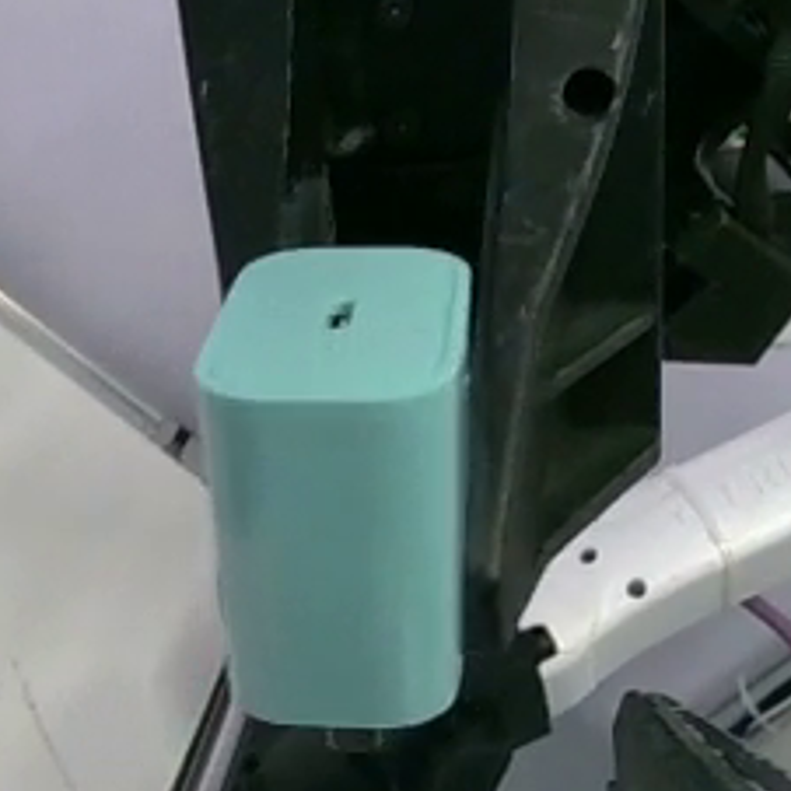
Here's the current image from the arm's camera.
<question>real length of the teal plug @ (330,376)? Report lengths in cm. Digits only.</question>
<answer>5.5</answer>
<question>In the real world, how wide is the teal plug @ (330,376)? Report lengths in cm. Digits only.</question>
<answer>2.7</answer>
